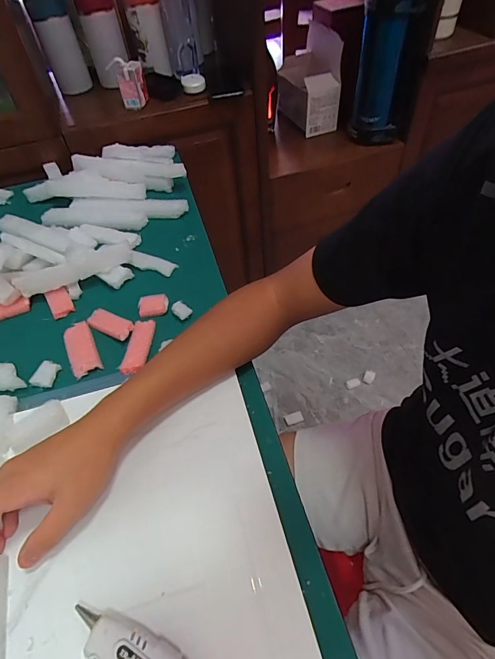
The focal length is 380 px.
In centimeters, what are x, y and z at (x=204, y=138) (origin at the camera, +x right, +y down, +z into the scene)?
(-9.0, -40.8, 80.4)

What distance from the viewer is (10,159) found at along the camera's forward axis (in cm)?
70.4

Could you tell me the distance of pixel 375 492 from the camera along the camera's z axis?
0.495 meters

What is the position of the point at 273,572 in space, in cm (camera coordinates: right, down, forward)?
(2.2, 20.0, 32.1)

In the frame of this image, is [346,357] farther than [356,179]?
Yes

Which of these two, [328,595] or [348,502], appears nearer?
[328,595]

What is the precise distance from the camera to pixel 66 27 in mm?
711

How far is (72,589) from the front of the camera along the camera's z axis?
1.038 feet

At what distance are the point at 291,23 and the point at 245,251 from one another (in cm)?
71.3

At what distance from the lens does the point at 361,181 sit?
3.293 feet

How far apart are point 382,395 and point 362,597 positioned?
0.783m

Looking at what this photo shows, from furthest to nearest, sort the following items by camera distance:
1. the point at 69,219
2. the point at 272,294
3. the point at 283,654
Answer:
the point at 69,219
the point at 272,294
the point at 283,654

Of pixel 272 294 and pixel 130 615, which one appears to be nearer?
pixel 130 615

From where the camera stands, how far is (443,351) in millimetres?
291

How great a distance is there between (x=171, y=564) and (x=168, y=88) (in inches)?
31.83

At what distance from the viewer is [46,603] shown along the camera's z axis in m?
0.312

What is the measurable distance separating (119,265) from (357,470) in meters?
0.429

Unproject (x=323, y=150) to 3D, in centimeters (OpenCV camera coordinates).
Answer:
(20.4, -47.9, 100.7)

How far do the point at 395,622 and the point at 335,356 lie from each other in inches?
34.52

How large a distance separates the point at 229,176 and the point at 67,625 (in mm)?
840

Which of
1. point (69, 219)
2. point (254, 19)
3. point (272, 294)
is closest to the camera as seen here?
point (272, 294)

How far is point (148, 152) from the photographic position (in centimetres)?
70.8

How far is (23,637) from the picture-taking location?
0.301 m
